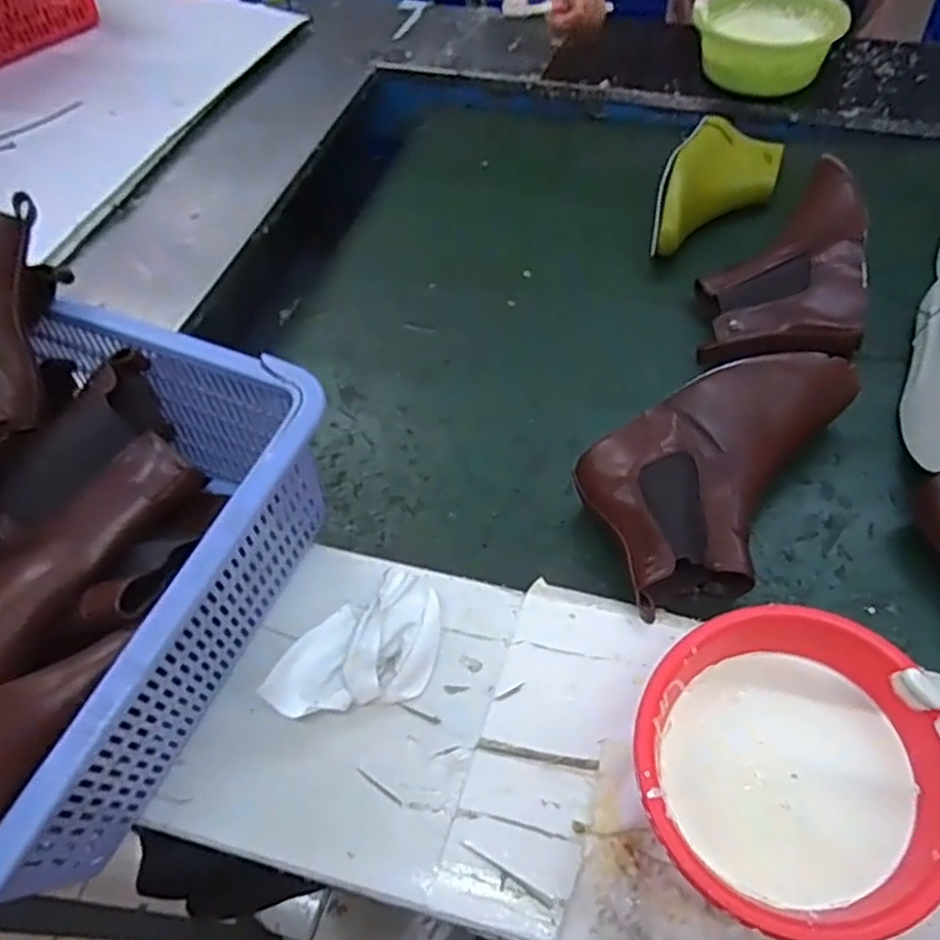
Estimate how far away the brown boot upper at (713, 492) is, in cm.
58.7
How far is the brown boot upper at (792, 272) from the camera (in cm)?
73.2
